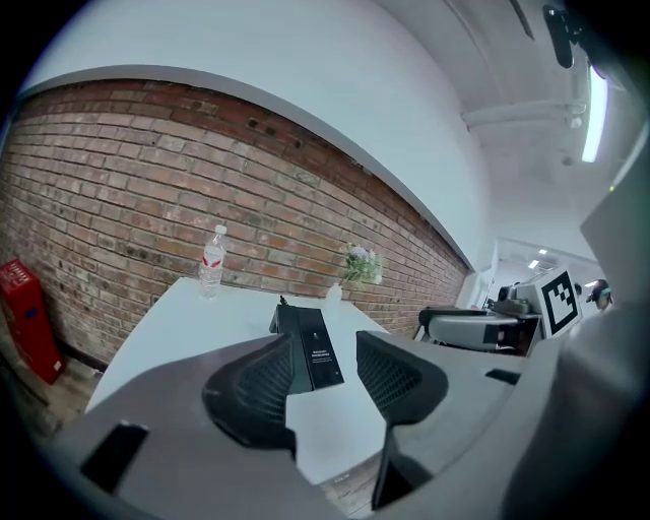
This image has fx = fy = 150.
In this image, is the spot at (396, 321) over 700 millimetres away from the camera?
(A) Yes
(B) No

(A) Yes

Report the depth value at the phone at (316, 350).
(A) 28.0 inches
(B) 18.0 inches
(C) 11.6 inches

(C) 11.6 inches

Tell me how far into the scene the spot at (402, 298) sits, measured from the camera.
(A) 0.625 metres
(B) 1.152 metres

(B) 1.152 metres

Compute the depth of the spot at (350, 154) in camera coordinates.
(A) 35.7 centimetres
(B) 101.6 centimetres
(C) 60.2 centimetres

(C) 60.2 centimetres

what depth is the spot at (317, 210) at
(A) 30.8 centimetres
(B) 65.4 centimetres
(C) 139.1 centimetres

(B) 65.4 centimetres

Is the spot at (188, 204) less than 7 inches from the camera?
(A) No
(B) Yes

(A) No

